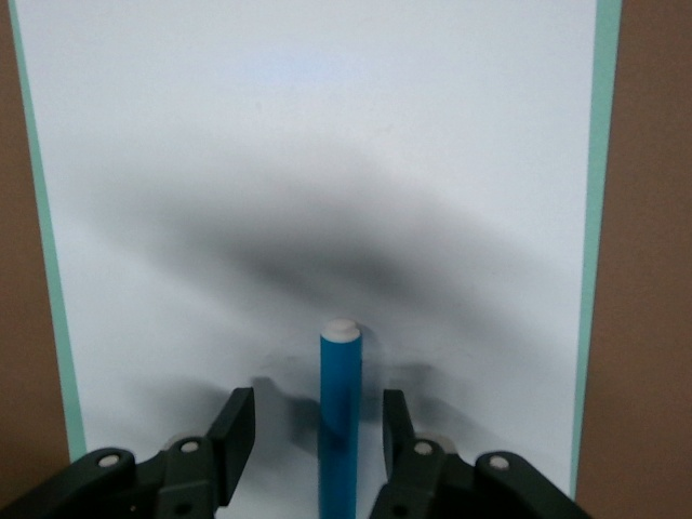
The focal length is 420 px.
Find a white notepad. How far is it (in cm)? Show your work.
Location: (323, 161)
Endpoints: (45, 259), (596, 259)
Apparent span = 596 − 45 = 551 px
Actual span ≈ 22.0 cm
Depth = focal length × actual span ÷ apparent span = 420 × 22.0 ÷ 551 = 16.8 cm
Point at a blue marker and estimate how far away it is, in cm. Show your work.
Location: (338, 421)
Endpoints: (320, 419), (359, 420)
Apparent span = √((359 − 320)² + (420 − 419)²) = 39 px
Actual span ≈ 1.5 cm
Depth = focal length × actual span ÷ apparent span = 420 × 1.5 ÷ 39 = 16.2 cm
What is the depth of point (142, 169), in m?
0.161
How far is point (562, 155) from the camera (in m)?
0.157
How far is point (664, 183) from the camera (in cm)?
15.9
